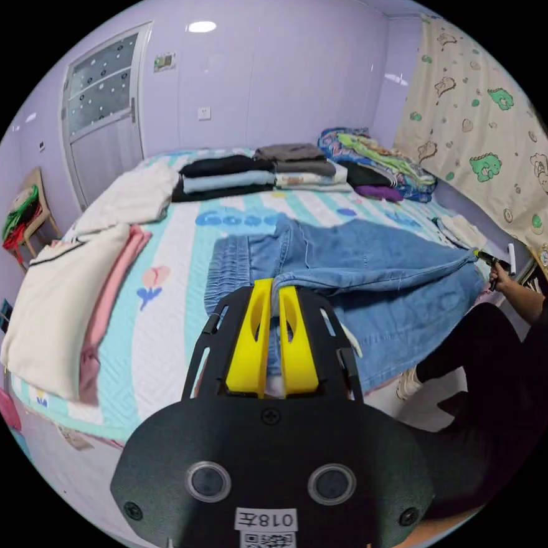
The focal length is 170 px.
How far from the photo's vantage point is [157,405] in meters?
0.162

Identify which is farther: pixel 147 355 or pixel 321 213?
pixel 321 213

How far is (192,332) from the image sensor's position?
237 mm

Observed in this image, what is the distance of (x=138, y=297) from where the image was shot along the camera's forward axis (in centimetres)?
26.2

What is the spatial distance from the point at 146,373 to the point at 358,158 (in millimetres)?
1634

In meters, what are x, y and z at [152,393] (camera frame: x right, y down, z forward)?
(-0.168, 0.162, 0.170)

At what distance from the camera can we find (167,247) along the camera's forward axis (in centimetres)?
36.7

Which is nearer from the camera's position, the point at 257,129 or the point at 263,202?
the point at 263,202

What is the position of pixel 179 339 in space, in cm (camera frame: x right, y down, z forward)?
(-14.1, 9.5, 22.6)

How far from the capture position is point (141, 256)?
1.110 feet

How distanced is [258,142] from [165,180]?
1.280 metres

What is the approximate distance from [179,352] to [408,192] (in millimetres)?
1522

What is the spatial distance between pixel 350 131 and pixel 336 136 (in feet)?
0.768

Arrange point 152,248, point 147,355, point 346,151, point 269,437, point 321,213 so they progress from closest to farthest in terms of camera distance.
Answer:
1. point 269,437
2. point 147,355
3. point 152,248
4. point 321,213
5. point 346,151

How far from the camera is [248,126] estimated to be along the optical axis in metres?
1.316

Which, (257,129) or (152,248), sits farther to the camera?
(257,129)

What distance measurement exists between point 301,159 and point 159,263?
688 millimetres

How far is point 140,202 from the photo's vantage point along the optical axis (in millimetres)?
468

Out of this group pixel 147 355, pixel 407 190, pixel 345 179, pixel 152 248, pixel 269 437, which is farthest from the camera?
pixel 407 190

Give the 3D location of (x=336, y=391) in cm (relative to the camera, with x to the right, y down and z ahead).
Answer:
(2.4, 4.6, 5.6)

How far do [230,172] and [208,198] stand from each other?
13.7cm

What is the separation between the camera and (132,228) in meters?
0.344

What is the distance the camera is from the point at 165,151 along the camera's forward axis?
1.271 meters
